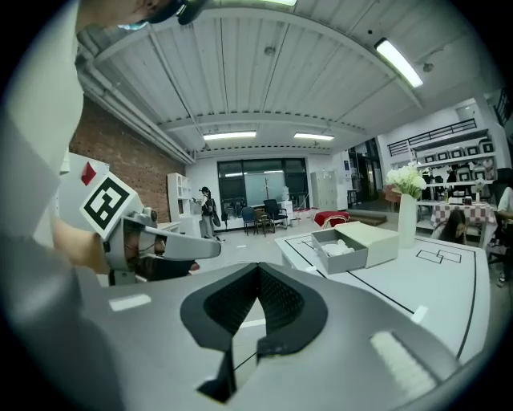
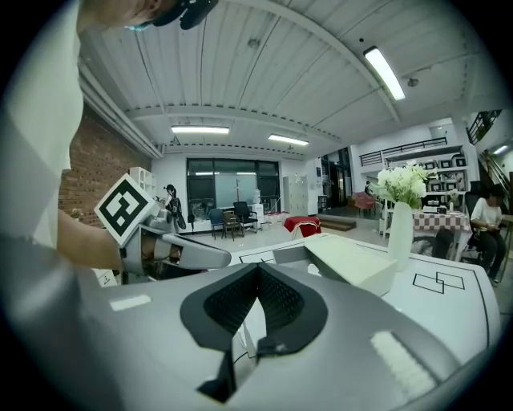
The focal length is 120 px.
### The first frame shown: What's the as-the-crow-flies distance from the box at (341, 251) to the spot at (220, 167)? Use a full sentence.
The real-world distance between the box at (341, 251) and the spot at (220, 167) is approximately 4.11 meters.

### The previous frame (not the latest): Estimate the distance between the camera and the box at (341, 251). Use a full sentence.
Seen from the camera, the box at (341, 251) lies at a depth of 0.35 meters.

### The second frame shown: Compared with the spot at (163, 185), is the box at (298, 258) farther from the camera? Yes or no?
no

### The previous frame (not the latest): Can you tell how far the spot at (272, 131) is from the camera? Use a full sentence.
Seen from the camera, the spot at (272, 131) lies at a depth of 2.92 meters.

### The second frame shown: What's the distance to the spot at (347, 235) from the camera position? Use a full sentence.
Looking through the camera, the spot at (347, 235) is about 2.40 meters away.

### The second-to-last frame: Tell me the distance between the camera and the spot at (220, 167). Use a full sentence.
The distance from the camera to the spot at (220, 167) is 3.88 meters.

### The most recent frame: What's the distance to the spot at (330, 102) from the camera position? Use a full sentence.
The distance from the camera to the spot at (330, 102) is 1.67 meters.

